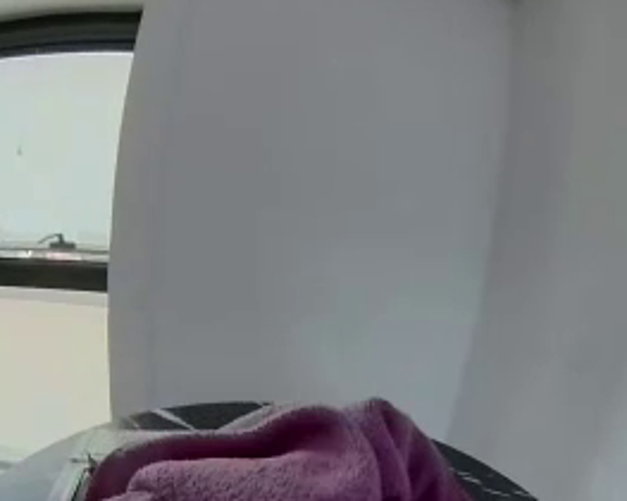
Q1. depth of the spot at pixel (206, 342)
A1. 905 millimeters

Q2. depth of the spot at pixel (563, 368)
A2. 696 millimeters

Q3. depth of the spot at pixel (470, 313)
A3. 1058 millimeters

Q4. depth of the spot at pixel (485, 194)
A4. 1064 millimeters

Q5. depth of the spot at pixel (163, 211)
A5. 902 millimeters

